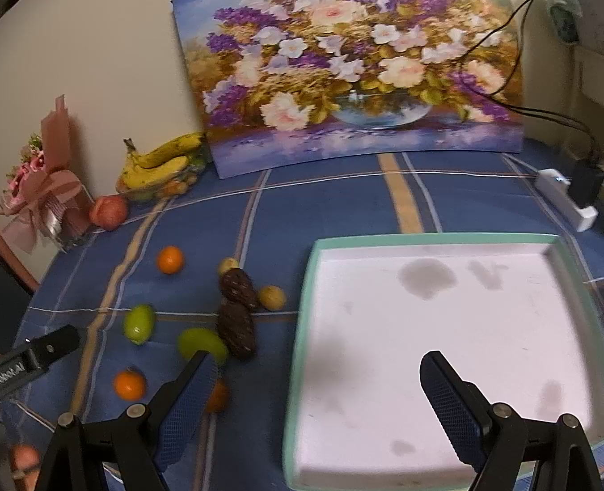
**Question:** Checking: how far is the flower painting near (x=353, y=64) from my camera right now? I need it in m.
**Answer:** 0.364 m

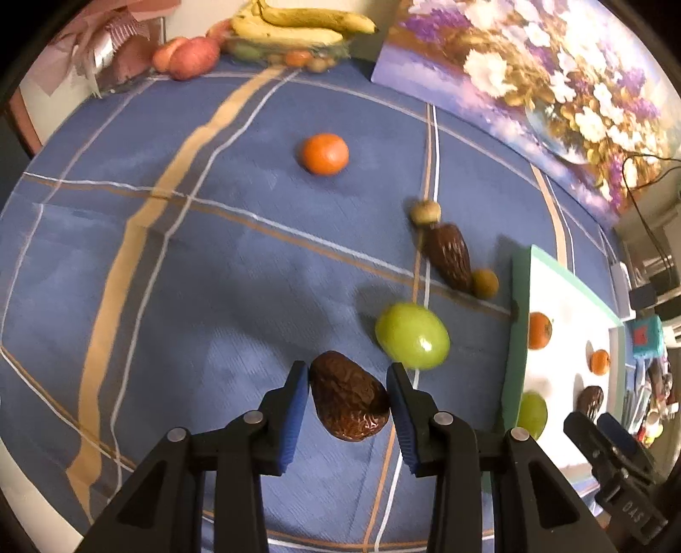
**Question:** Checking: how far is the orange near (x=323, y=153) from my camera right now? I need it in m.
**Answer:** 0.182 m

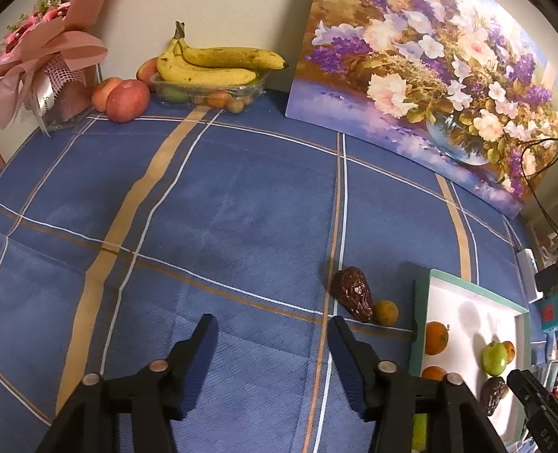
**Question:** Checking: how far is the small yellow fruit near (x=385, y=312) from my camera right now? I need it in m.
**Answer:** 0.200 m

